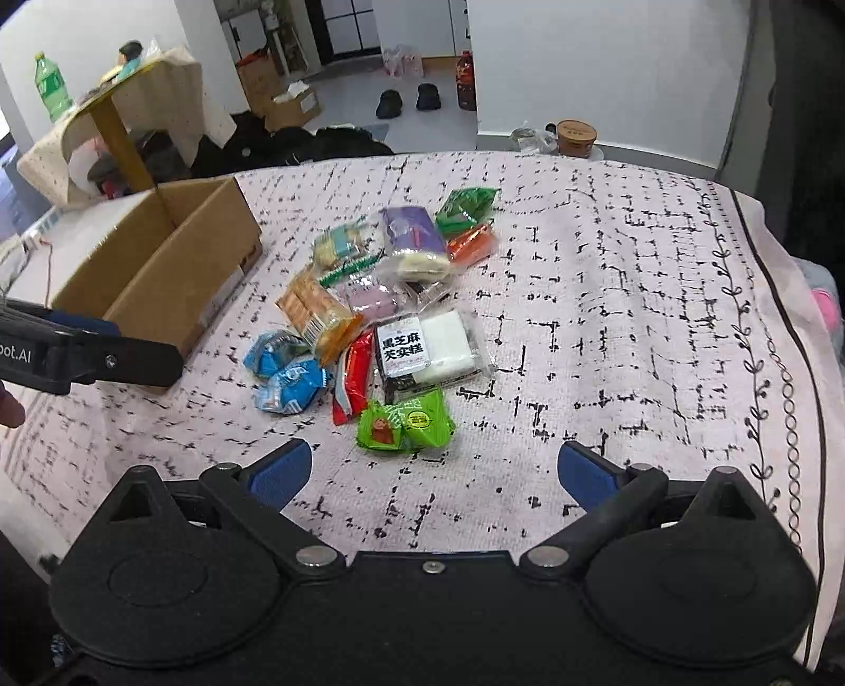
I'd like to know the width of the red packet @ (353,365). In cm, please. I'd put it at 2.3 cm.
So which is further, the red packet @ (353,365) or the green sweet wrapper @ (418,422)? It would be the red packet.
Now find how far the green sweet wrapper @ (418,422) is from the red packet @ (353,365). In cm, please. Just about 7.3 cm.
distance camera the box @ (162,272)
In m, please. About 0.272 m from the camera.
